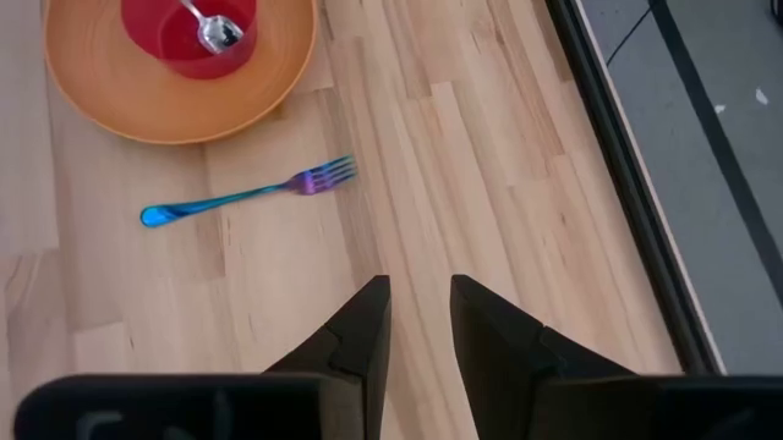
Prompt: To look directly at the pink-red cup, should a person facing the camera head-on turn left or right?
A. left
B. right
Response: B.

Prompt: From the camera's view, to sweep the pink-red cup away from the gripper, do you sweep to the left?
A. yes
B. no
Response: A.

